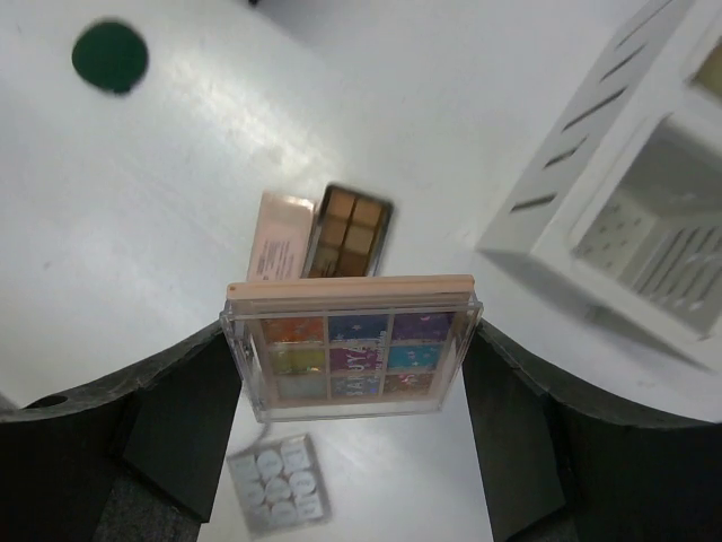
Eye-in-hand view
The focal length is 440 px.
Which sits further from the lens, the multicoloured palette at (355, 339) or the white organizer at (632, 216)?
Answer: the white organizer
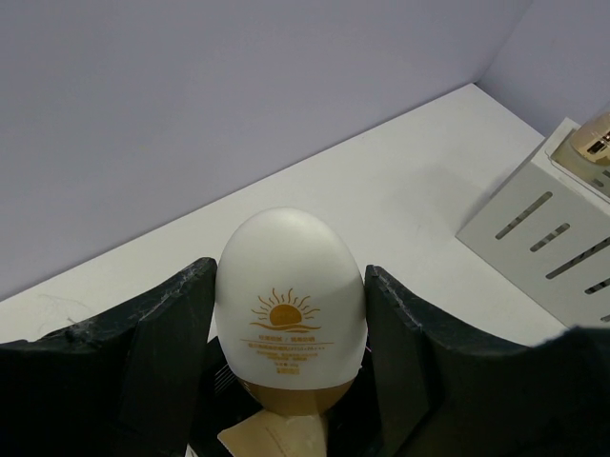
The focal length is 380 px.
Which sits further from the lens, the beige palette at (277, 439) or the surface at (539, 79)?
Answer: the surface at (539, 79)
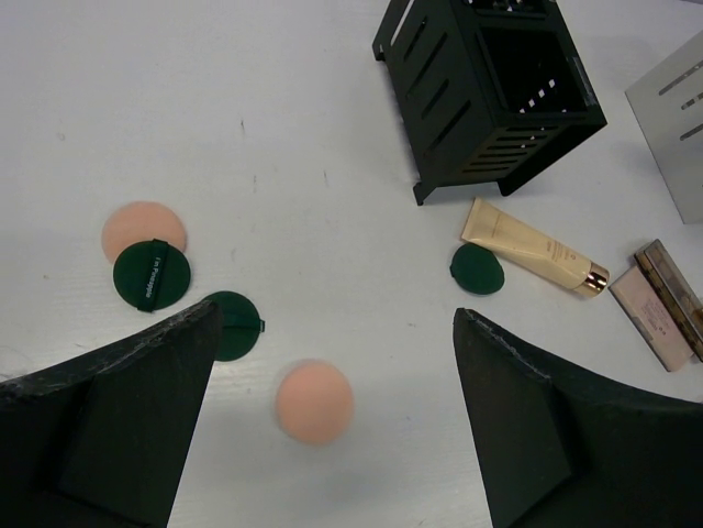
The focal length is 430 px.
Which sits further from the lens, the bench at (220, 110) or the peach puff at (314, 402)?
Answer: the bench
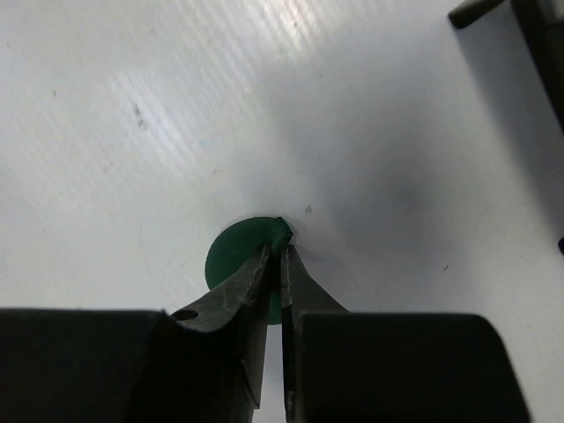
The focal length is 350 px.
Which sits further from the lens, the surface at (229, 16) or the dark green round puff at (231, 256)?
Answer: the dark green round puff at (231, 256)
